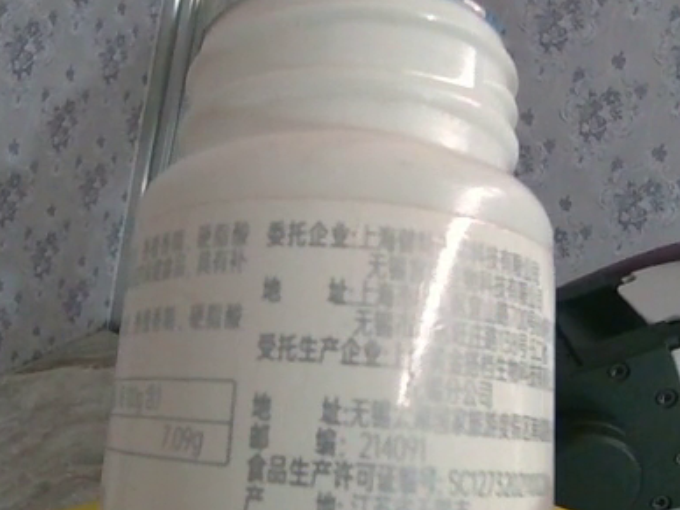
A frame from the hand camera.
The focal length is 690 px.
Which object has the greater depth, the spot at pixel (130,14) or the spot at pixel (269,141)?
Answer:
spot at pixel (130,14)
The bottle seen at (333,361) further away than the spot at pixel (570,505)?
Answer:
no
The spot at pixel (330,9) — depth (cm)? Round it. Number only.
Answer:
6
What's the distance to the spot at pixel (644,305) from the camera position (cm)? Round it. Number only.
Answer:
24
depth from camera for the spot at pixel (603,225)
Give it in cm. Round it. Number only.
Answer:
64
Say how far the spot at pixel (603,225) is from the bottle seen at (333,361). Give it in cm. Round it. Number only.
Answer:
63
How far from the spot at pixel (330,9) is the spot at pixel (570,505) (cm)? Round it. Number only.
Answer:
20
